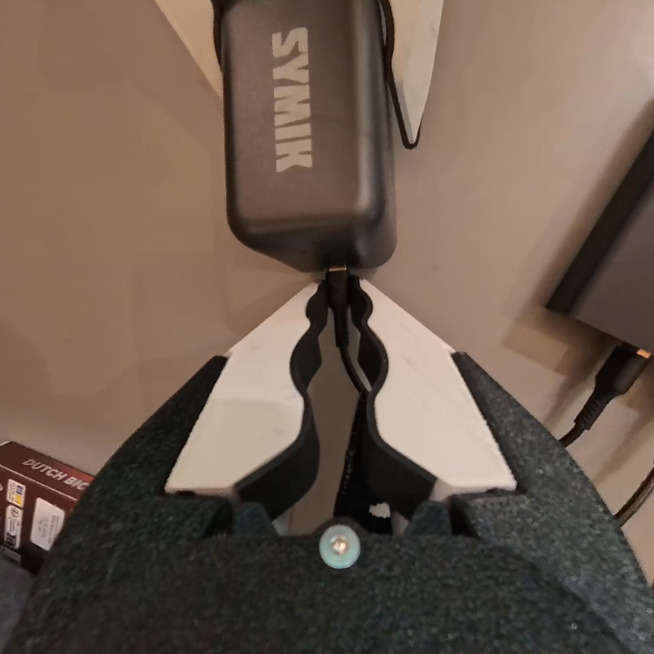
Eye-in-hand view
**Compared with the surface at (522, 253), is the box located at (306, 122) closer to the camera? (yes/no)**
Yes.

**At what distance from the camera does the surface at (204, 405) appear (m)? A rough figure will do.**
The camera is 0.08 meters from the surface at (204, 405).

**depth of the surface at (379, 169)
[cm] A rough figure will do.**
It's roughly 9 centimeters from the lens.

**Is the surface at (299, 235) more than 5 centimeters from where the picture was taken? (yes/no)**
Yes.

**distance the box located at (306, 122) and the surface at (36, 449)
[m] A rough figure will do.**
My estimate is 0.26 meters.

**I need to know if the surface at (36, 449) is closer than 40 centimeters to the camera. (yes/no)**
Yes.

